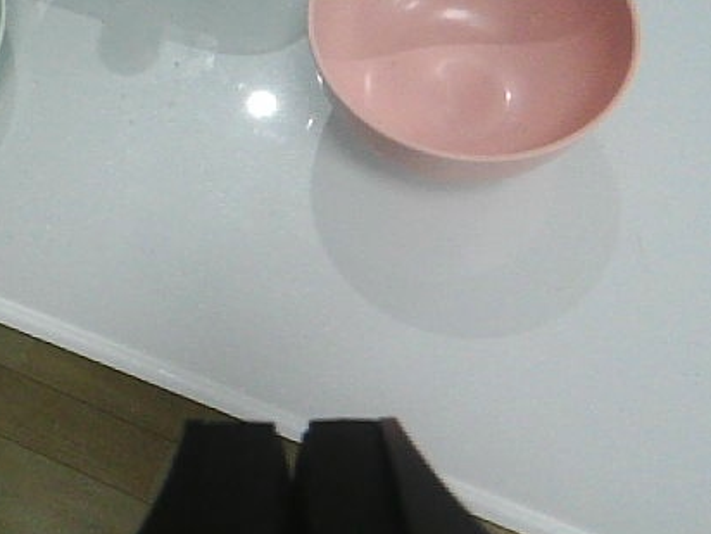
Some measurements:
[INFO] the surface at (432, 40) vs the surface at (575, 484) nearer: the surface at (575, 484)
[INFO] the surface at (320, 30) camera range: 35.1 cm
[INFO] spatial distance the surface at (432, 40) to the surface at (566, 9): 6.0 cm
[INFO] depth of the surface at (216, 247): 36.7 cm
